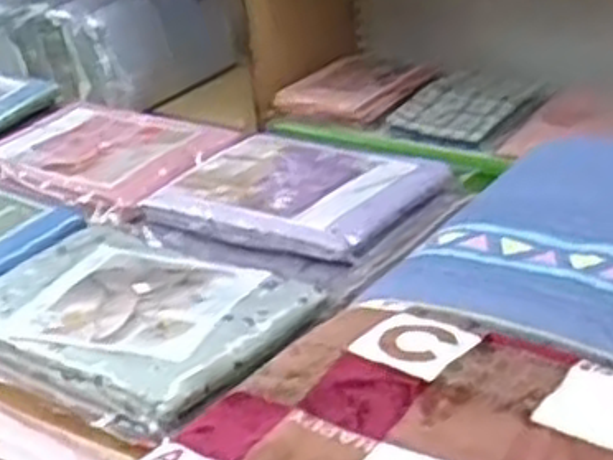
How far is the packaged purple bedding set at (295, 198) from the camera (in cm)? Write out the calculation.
Edge pixels: (140, 210), (450, 170)
True size ≈ 43.1 cm
Size in the image = √((450 − 140)² + (210 − 170)²) = 313 px
Focal length ≈ 1070 px
Distance = focal length × true size ÷ size in the image = 1070 × 43.1 ÷ 313 = 147.3 cm
